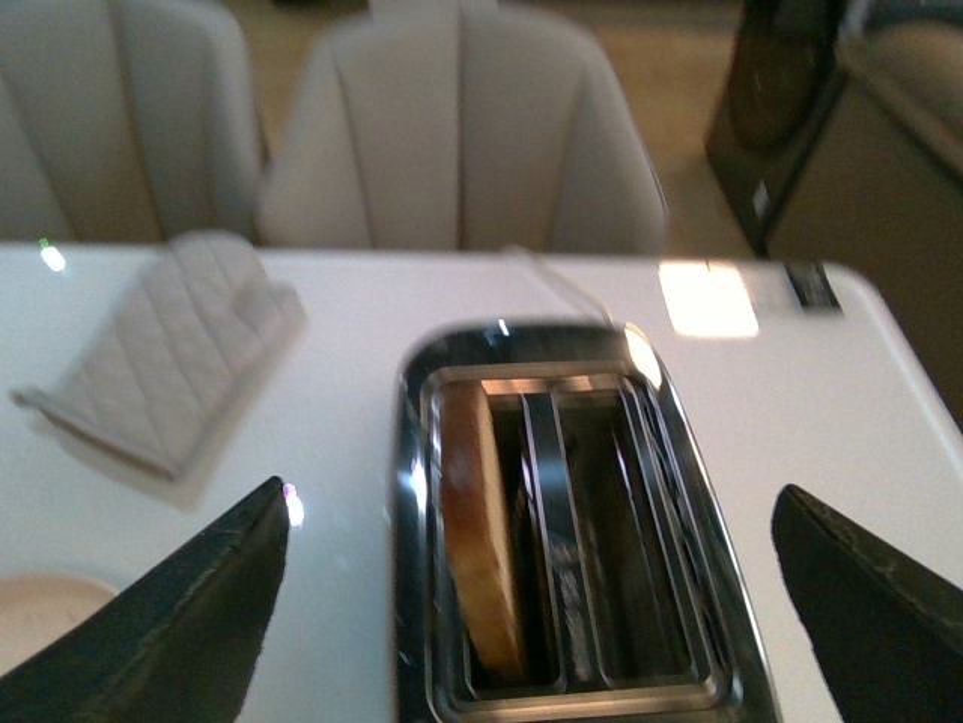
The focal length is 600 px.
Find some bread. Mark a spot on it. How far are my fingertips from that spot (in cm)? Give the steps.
Where the fingertips would meet: at (528, 503), depth ~ 10.0 cm
Bread: at (477, 527), depth ~ 23.3 cm
Forward = object depth - fingertip depth = 23.3 - 10.0 = 13.3 cm
Right of the fingertips ~ -0.9 cm
Down from the fingertips ~ 3.9 cm
Straight-line distance = sqrt(forward**2 + right**2 + down**2) = sqrt(13.3**2 + (-0.9)**2 + 3.9**2) = 13.9 cm
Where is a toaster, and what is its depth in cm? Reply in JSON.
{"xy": [414, 497], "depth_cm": 28.4}
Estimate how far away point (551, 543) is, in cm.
27.3
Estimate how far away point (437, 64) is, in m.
0.724
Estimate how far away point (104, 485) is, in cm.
48.8
